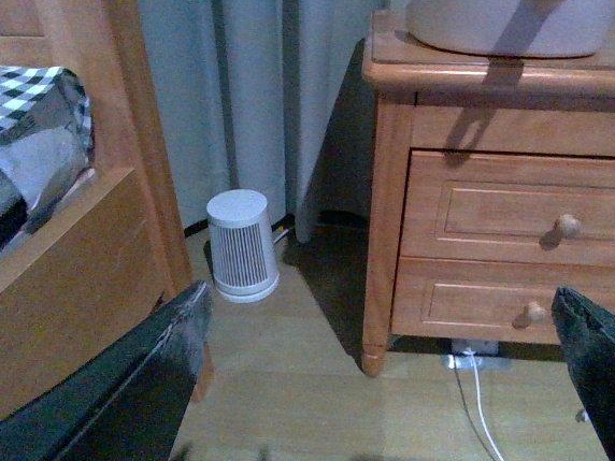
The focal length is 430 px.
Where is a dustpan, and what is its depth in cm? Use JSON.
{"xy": [505, 20], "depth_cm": 38.4}
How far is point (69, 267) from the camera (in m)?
0.318
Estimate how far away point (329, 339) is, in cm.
74.6
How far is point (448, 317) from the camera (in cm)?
56.2
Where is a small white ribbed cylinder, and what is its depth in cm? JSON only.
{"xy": [242, 245], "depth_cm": 77.4}
